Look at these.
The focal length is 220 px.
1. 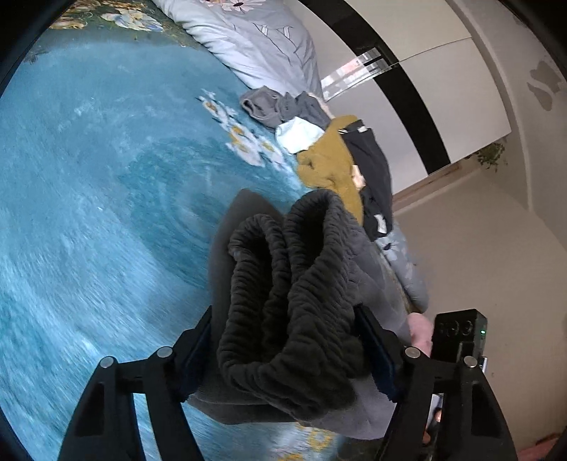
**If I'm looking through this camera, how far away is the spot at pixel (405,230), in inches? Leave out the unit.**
109.2

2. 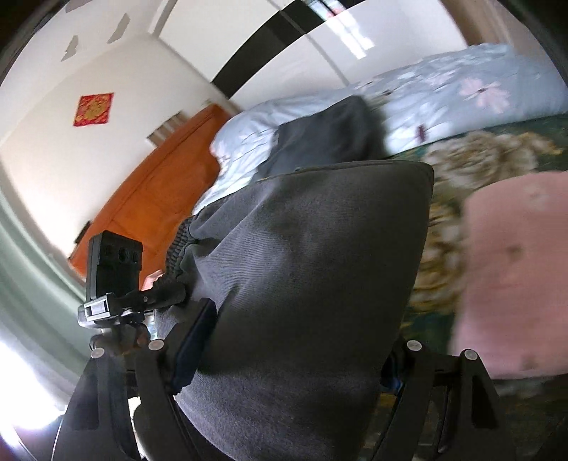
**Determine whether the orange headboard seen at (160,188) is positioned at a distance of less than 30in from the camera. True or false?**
False

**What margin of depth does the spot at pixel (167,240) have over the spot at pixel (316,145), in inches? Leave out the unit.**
32.2

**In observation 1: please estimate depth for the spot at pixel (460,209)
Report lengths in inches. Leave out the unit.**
82.7

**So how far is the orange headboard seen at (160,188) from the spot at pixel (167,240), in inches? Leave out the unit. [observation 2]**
14.3

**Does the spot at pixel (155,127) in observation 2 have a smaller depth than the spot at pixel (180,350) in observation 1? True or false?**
False

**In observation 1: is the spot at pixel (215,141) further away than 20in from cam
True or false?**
False

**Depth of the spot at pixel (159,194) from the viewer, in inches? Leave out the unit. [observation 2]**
49.8

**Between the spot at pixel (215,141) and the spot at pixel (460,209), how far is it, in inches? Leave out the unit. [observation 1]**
117.5

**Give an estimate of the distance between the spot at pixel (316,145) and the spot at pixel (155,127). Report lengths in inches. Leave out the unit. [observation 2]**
62.5

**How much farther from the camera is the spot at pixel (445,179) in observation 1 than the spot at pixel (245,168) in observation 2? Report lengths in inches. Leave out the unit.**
50.6

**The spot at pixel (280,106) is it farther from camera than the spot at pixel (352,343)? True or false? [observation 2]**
True

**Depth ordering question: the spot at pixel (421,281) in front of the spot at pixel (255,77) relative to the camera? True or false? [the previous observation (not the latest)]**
False

